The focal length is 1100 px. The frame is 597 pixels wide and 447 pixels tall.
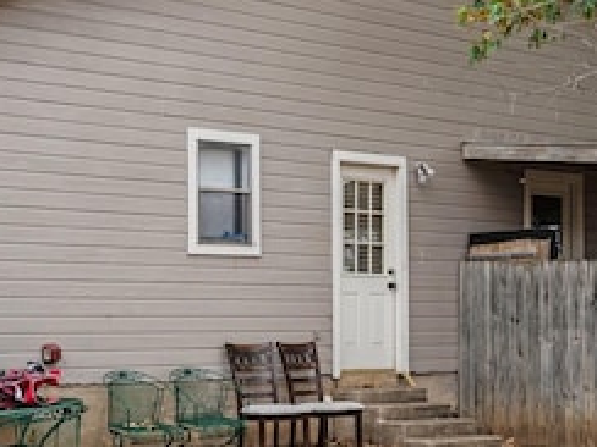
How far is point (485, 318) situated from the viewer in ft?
38.2

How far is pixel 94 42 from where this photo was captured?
9.46m

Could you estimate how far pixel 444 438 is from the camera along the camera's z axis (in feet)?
34.6

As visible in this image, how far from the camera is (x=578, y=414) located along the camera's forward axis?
10.7 metres

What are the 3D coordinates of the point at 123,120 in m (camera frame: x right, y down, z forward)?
(-1.53, -0.90, 9.60)

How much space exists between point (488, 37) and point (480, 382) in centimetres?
348

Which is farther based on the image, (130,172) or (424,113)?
(424,113)

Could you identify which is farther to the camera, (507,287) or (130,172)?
(507,287)

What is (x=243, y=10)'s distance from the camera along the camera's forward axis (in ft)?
34.5

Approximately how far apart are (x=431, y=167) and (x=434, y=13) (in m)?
1.66

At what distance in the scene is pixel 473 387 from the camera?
1168 cm

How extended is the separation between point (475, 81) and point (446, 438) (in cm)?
404

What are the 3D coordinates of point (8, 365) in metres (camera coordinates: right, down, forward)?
(-2.35, 1.15, 8.70)

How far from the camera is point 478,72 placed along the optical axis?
12.4 meters

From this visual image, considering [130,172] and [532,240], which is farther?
[532,240]

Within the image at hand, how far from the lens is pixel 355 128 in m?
11.2

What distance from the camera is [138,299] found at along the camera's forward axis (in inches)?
377

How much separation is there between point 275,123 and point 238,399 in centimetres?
264

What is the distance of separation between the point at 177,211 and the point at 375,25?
10.2 feet

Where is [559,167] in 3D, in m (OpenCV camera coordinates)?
(2.78, -0.59, 12.51)

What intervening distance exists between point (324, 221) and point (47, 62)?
3.20 meters
